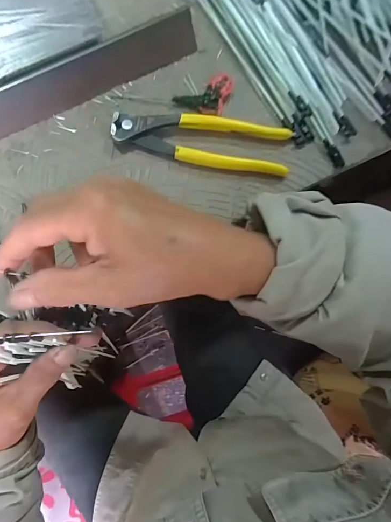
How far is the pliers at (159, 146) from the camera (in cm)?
32.4
